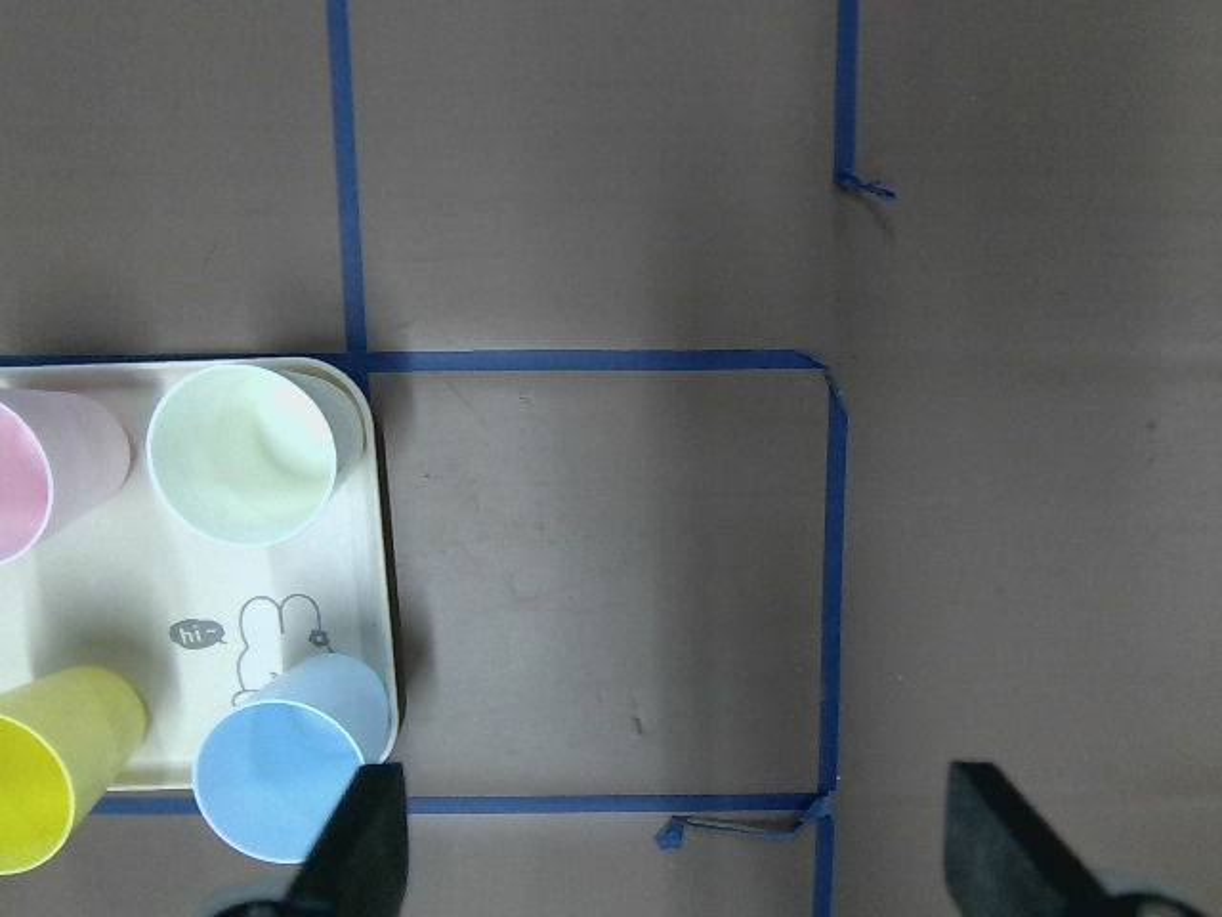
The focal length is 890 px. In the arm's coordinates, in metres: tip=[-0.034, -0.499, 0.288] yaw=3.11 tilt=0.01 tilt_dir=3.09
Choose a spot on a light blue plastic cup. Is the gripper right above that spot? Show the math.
Light blue plastic cup: pixel (277, 763)
Where the gripper would land: (636, 508)
Offset right in the image ≈ -0.182 m
Offset up in the image ≈ -0.120 m
Image right, in the arm's axes = (cos(yaw), sin(yaw)) = (cos(3.11), sin(3.11)) = (-1.000, 0.032)
Image up, in the arm's axes = (-sin(yaw), cos(yaw)) = (-0.032, -1.000)
Move = offset right × image right + offset up × image up = -0.182 × (-1.000, 0.032) + (-0.120) × (-0.032, -1.000) = (0.186, 0.114) m
New position = tip + move = (-0.034, -0.499) + (0.186, 0.114) = (0.152, -0.385) m
Length of the move = √(0.186² + 0.114²) = 0.218 m
Lined up (within 0.02 m)? 0.218 ≥ 0.02, so no
